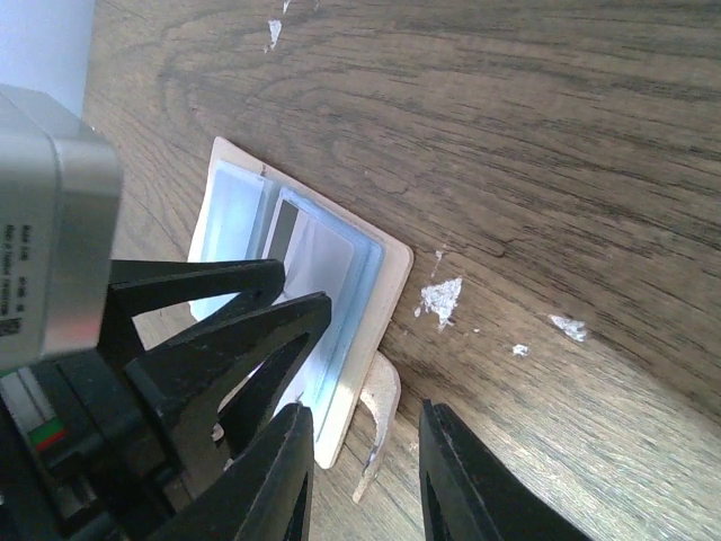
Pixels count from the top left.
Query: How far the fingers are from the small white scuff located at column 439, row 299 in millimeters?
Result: 66
